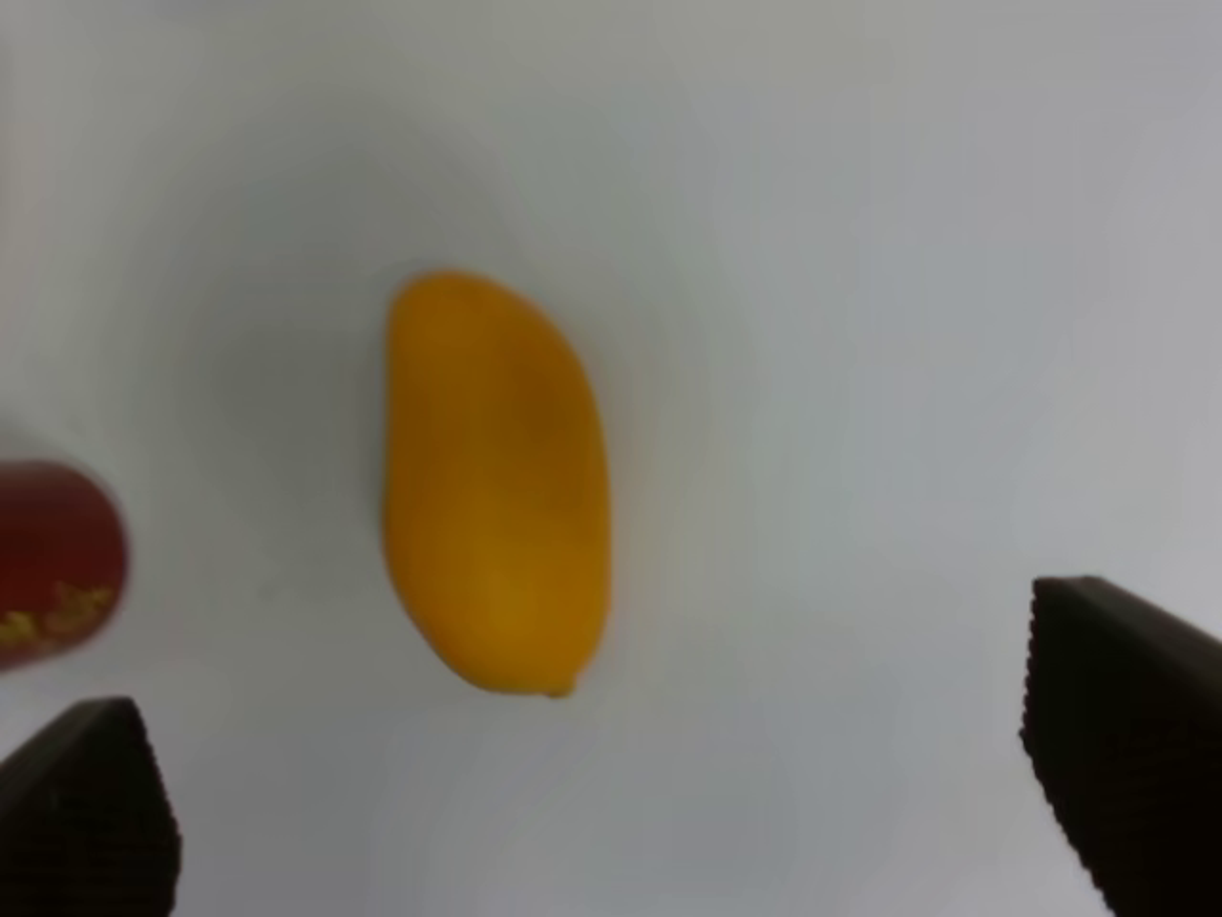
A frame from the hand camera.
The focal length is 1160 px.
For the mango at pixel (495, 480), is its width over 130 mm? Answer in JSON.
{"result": false}

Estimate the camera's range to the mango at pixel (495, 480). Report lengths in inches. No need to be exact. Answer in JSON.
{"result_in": 13}

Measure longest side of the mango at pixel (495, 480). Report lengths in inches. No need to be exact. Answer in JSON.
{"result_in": 5}

